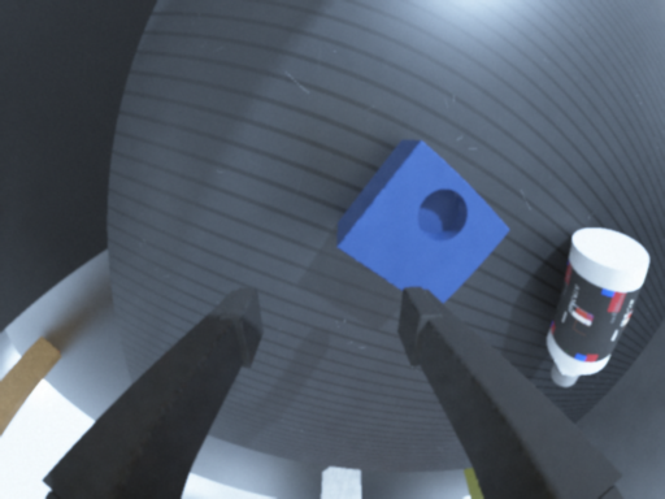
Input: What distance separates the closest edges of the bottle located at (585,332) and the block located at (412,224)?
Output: About 7.6 centimetres.
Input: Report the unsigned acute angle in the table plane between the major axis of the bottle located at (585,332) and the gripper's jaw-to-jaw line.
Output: About 78°.
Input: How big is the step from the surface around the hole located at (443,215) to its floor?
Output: About 1.0 centimetres.
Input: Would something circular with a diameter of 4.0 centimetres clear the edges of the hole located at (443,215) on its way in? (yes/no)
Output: No.
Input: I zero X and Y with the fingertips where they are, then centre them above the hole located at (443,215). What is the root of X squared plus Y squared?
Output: About 5.8 centimetres.
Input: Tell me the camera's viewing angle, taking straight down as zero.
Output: About 24°.
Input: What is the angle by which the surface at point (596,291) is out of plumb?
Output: About 27°.
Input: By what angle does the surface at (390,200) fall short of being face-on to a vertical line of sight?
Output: About 0°.
